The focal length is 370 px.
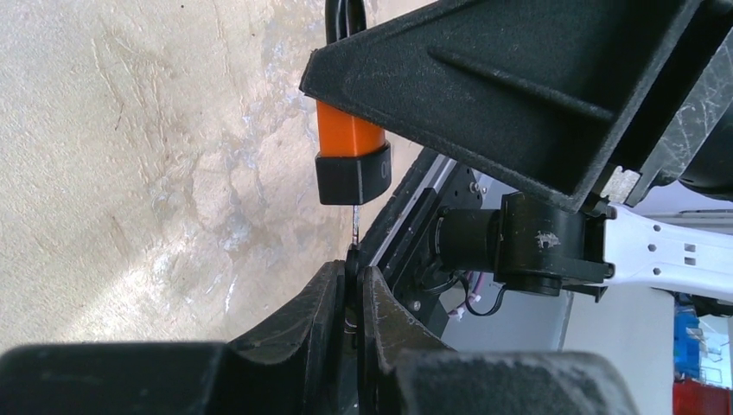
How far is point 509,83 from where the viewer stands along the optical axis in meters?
0.09

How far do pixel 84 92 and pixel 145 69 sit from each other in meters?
0.03

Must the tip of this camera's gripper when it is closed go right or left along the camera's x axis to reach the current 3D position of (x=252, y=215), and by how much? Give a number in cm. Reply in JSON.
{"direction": "left", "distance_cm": 6.7}

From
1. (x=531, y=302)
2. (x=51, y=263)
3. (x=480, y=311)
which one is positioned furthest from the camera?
(x=531, y=302)

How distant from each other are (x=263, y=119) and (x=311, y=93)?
14.4 centimetres

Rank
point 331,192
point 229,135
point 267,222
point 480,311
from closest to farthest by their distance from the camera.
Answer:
point 331,192, point 229,135, point 267,222, point 480,311

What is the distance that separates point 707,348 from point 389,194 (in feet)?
9.24

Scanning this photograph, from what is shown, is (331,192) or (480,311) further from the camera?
(480,311)

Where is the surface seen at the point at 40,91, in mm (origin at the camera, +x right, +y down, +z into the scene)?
(-141, -51, 156)

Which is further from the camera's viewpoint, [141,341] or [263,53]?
[263,53]

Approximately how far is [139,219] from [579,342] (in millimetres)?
2596

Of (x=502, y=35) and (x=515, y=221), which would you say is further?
(x=515, y=221)

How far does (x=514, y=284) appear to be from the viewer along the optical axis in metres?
0.31

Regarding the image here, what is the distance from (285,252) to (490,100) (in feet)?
0.62

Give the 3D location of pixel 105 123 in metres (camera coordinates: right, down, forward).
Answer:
(-0.126, -0.041, 0.174)

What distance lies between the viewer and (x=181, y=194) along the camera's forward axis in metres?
0.20

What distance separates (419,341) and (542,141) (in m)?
0.06

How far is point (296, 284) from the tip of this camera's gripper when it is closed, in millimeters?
125

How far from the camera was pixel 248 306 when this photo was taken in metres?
0.23

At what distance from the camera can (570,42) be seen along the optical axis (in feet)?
0.30

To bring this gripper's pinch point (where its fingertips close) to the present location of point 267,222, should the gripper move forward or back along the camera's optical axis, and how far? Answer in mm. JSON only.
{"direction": "forward", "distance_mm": 94}

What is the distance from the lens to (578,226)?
0.963 ft

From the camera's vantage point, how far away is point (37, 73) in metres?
0.15

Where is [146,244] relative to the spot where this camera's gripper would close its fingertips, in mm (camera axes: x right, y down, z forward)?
(-107, -7, 39)

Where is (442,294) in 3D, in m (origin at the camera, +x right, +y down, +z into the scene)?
(0.075, 0.089, 0.396)

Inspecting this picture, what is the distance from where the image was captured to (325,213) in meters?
0.28

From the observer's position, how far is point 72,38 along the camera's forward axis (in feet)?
0.54
